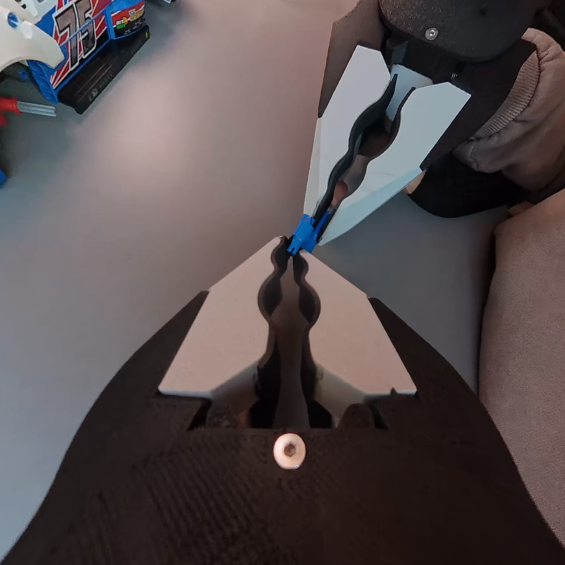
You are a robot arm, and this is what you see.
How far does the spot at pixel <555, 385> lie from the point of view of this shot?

Its depth is about 6.5 inches.

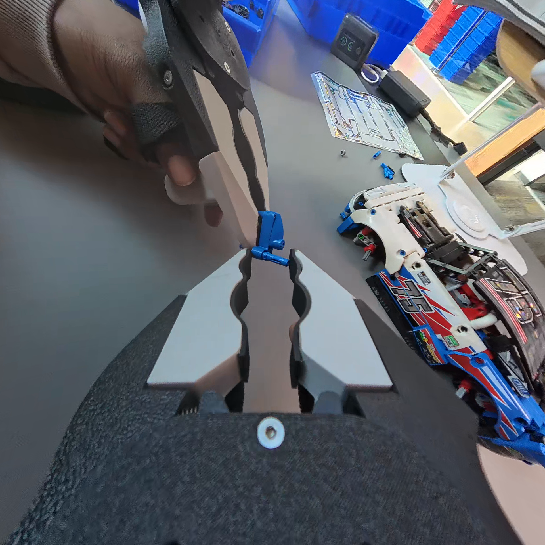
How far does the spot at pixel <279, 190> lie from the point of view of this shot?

Its depth is about 10.0 inches.

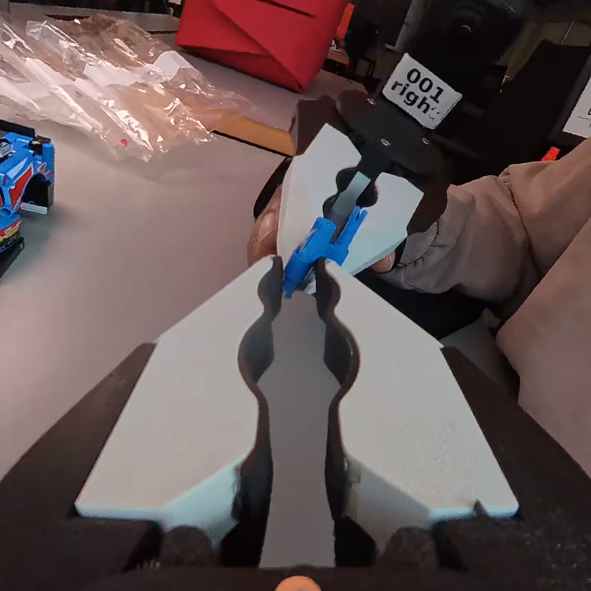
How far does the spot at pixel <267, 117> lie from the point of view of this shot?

Its depth is about 28.6 inches.

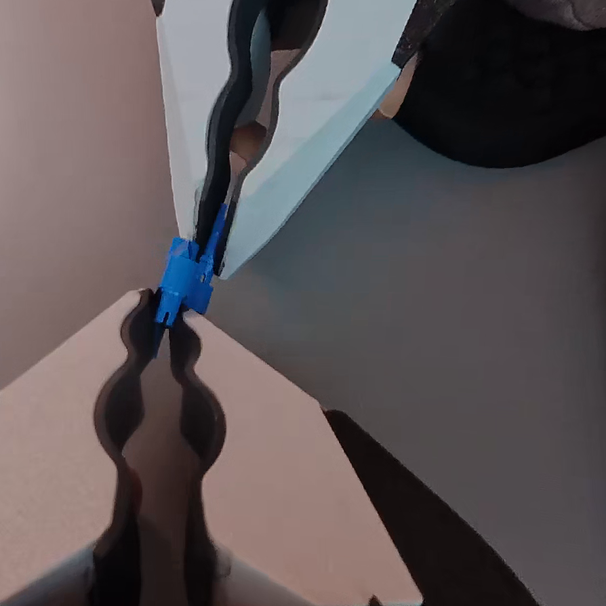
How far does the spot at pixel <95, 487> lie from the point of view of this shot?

Its depth is about 2.8 inches.

